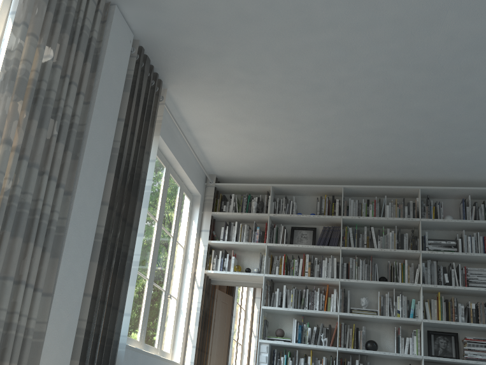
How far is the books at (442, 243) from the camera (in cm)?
628.7
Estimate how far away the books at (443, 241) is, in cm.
630.0
